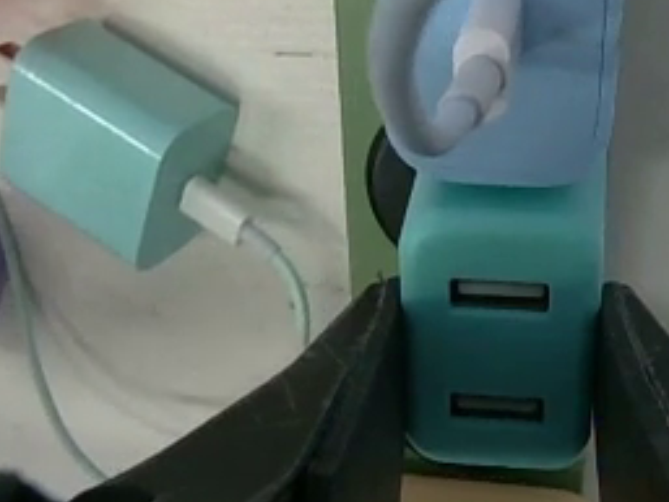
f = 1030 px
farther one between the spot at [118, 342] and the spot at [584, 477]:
spot at [118, 342]
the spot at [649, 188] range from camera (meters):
0.20
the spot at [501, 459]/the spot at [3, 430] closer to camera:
spot at [501, 459]
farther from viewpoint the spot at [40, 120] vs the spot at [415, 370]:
spot at [40, 120]
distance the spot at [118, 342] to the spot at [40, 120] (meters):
0.09
